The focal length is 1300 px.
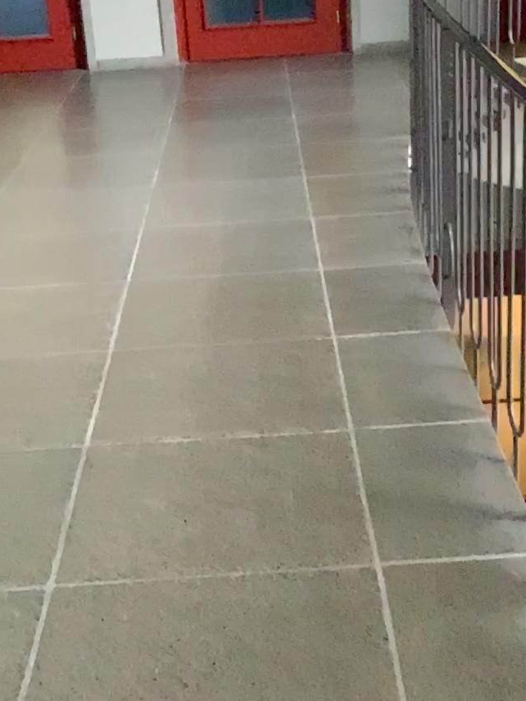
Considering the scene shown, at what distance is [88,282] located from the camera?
4595mm

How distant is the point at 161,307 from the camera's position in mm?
4317

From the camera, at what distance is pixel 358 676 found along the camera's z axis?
2396mm

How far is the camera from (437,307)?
4.09m

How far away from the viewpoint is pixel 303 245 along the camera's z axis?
15.9 feet

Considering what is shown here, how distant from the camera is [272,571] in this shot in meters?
2.75

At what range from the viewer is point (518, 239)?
2961 mm

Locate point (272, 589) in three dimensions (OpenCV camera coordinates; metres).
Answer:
(0.02, 0.49, 2.69)

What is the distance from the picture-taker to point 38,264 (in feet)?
15.8

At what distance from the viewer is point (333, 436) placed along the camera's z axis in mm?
3350
